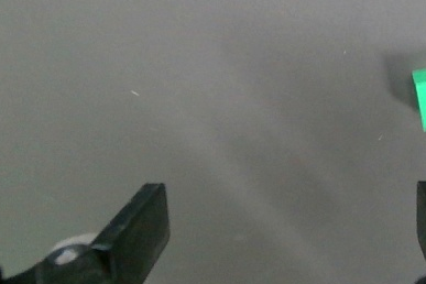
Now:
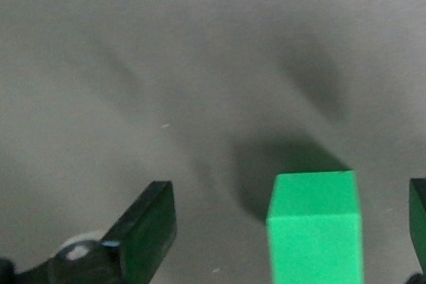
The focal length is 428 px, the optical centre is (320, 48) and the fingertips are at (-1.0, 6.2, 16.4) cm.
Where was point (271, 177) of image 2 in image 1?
[409, 73]
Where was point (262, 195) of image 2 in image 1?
[408, 87]
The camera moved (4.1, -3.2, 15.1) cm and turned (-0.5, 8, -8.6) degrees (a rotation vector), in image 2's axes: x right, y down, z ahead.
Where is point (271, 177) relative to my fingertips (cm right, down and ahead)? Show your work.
In image 1: (409, 73)
Lens distortion: small
With the camera's turn undone = (409, 73) rotated by (0.5, -8, 8.6) degrees = (344, 77)
Shift in y = 77 − 177 = -100 px
Pixels from centre = 77 − 48 = 29 px
Depth = (focal length × move down − pixels from centre × move ahead) / shift = (428 × (-3.2) − 29 × 15.1) / (-100) = (-1369.6 − 437.9) / (-100) = -1807.5 / (-100) = 18.1 cm
Right of the camera = (x − centre x) × depth / focal length = (271 − 320) × 18.1 / 428 = -2.1 cm
Down from the camera = (y − centre y) × depth / focal length = (177 − 48) × 18.1 / 428 = 5.5 cm
From the fingertips = (right, down, depth) − fingertips = (-2.1, 5.5, 18.1) − (-1.0, 6.2, 16.4) = (-1.1, -0.7, 1.7) cm
If I closed now, would that point be between the fingertips? no
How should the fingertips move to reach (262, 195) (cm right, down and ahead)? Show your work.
In image 1: (408, 87)
Lens distortion: small
With the camera's turn undone = (408, 87) rotated by (0.5, -8, 8.6) degrees = (341, 91)
Shift in y = 91 − 195 = -104 px
Pixels from centre = 91 − 48 = 43 px
Depth = (focal length × move down − pixels from centre × move ahead) / shift = (428 × (-3.2) − 43 × 15.1) / (-104) = (-1369.6 − 649.3) / (-104) = -2018.9 / (-104) = 19.4 cm
Right of the camera = (x − centre x) × depth / focal length = (262 − 320) × 19.4 / 428 = -2.6 cm
Down from the camera = (y − centre y) × depth / focal length = (195 − 48) × 19.4 / 428 = 6.7 cm
From the fingertips = (right, down, depth) − fingertips = (-2.6, 6.7, 19.4) − (-1.0, 6.2, 16.4) = (-1.6, 0.5, 3.0) cm
If I closed now, would that point be between the fingertips? no
